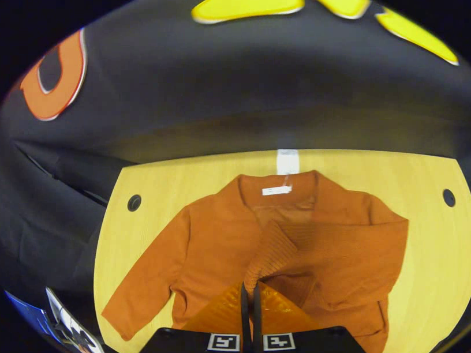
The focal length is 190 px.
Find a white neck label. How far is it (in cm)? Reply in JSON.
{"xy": [277, 190], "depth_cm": 37.5}
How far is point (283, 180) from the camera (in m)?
0.380
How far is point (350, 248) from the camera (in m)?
0.282
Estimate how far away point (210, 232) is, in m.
0.361
